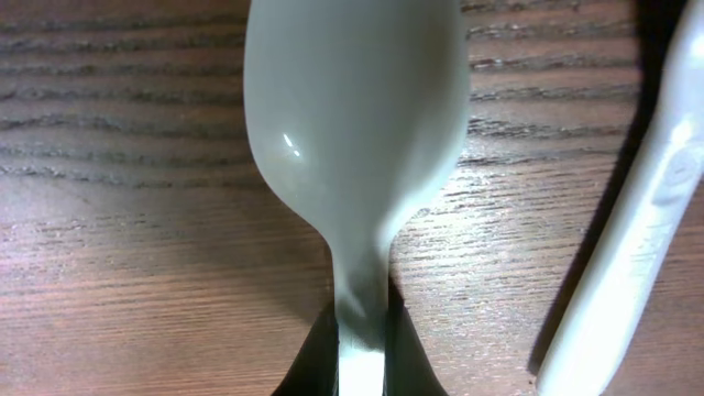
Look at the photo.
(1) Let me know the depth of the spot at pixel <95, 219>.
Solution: 72 millimetres.
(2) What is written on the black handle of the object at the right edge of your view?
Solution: The object at the right edge is white or pale grey, not black, and no writing is visible on it.
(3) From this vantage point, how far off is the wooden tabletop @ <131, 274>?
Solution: 82 millimetres.
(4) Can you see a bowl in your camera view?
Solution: No, there isn't one.
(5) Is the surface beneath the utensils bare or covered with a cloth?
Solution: Bare
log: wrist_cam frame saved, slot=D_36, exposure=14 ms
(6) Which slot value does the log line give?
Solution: D_36
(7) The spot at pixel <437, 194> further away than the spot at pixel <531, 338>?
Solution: No.
